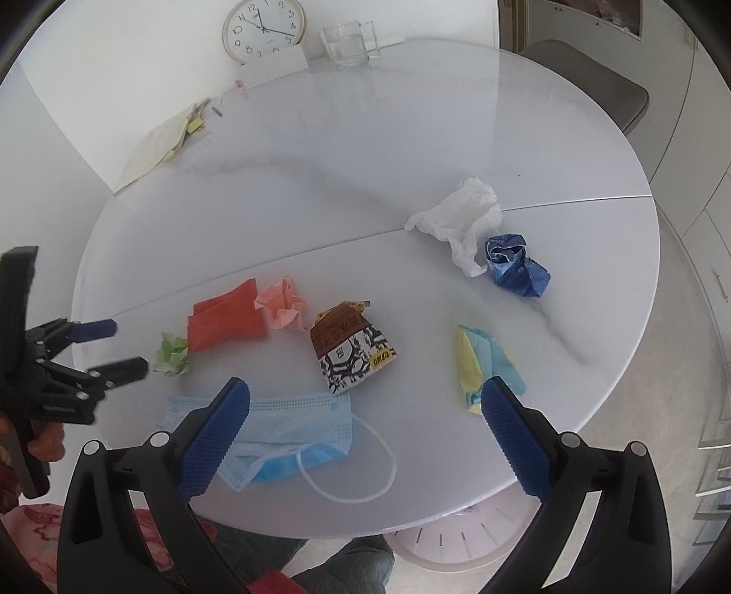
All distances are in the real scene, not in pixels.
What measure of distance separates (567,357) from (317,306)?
0.673ft

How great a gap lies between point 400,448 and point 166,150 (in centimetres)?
76.7

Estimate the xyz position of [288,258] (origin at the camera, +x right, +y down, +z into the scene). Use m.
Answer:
(-0.073, -0.037, 0.263)

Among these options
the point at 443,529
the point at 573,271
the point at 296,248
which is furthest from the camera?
the point at 443,529

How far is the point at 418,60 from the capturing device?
48.1 centimetres

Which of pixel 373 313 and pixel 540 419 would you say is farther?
pixel 373 313

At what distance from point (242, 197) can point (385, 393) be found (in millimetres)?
300

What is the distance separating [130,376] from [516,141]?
464mm

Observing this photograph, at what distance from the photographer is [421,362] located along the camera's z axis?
0.640 feet

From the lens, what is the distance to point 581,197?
231 millimetres

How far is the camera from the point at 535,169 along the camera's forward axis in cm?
25.9

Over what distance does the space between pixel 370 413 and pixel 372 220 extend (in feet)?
0.566

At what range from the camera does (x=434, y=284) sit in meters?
0.220

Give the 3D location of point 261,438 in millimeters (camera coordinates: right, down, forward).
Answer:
(-79, 107, 186)

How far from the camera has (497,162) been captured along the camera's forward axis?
0.272 metres

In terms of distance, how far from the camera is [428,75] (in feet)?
1.383

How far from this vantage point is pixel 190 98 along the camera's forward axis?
0.634 metres

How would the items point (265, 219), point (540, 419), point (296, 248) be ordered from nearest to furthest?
point (540, 419) → point (296, 248) → point (265, 219)

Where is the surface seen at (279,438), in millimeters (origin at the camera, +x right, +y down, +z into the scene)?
(-64, 104, 184)

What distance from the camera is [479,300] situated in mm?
206

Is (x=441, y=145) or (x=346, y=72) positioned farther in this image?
(x=346, y=72)

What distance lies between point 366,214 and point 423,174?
0.080 metres

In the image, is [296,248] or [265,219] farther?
[265,219]
